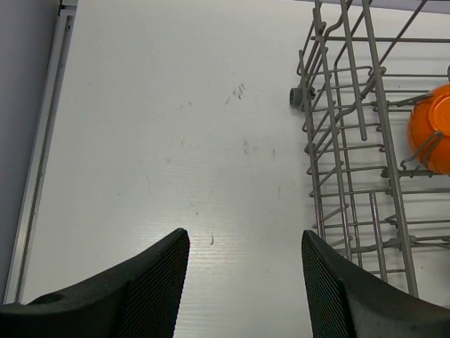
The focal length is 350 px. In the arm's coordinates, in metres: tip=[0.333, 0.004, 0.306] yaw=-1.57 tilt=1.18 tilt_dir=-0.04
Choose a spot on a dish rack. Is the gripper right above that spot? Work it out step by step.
Dish rack: pixel (362, 211)
Spot straight below the gripper: (229, 278)
Gap right in the picture: about 0.173 m
Gap up in the picture: about 0.090 m
Picture right, in the arm's axes = (cos(yaw), sin(yaw)) = (cos(-1.57), sin(-1.57)) = (0.001, -1.000)
Picture up, in the arm's axes = (-sin(yaw), cos(yaw)) = (1.000, 0.001)
Move = gap right * picture right + gap up * picture up = 0.173 * (0.001, -1.000) + 0.090 * (1.000, 0.001) = (0.090, -0.173) m
Goal = tip + move = (0.333, 0.004) + (0.090, -0.173) = (0.423, -0.169) m
Distance to move = sqrt(0.090^2 + (-0.173)^2) = 0.195 m
Lined up (within 0.02 m)? 0.195 >= 0.02, so no
